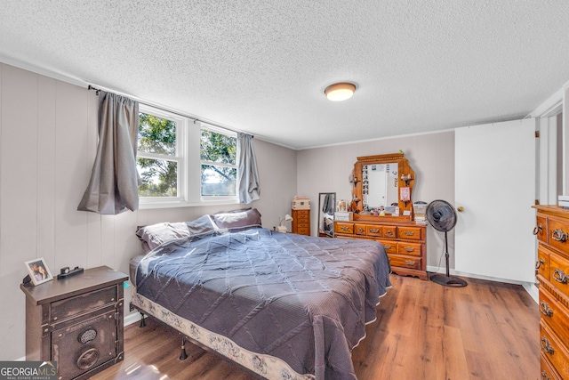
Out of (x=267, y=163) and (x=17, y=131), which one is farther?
(x=267, y=163)

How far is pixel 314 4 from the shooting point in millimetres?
1248

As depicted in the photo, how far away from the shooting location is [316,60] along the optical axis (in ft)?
5.80

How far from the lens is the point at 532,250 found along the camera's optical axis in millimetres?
2975

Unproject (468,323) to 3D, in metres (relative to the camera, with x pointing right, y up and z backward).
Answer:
(1.86, -1.35, -2.32)

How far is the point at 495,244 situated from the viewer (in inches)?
126

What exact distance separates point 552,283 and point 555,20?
1527 millimetres

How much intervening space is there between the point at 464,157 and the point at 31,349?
5.08 meters

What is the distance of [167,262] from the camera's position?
6.90 ft

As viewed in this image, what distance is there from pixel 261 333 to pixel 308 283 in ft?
1.42

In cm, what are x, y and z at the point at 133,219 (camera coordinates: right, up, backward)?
(-163, -32, -249)

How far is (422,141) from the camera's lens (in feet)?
13.0

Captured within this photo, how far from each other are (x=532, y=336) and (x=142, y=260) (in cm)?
368

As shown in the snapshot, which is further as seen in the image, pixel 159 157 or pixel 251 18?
pixel 159 157

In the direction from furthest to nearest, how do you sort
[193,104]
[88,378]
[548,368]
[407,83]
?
[193,104]
[407,83]
[88,378]
[548,368]

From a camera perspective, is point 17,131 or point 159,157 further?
point 159,157

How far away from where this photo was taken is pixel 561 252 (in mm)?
1220

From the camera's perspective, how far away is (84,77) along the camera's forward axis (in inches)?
80.6

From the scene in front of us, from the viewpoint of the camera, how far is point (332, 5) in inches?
49.4

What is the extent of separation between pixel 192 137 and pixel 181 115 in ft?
0.99

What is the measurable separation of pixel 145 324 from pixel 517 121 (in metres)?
5.10

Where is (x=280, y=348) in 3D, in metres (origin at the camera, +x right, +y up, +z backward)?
(-0.02, -0.90, -1.31)

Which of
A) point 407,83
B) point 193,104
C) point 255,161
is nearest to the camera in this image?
point 407,83
